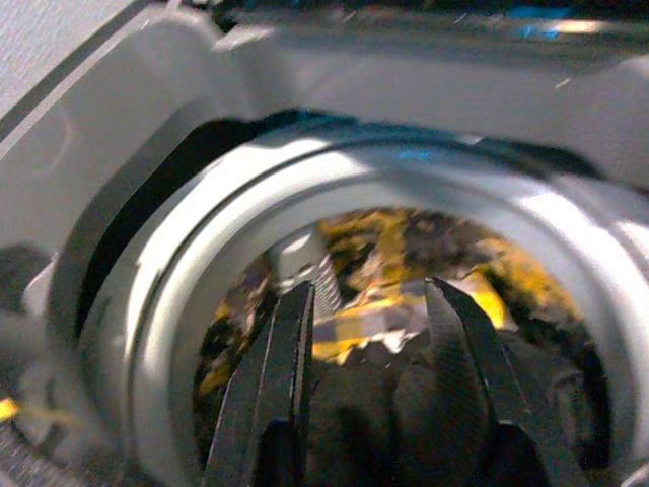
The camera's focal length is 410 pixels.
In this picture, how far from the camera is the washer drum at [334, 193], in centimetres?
41.9 centimetres
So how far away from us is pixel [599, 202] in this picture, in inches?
11.6 inches
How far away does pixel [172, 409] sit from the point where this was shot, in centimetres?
35.6 centimetres
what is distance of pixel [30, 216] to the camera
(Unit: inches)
9.9 inches
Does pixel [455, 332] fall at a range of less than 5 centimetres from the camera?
no
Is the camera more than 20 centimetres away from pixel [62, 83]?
yes
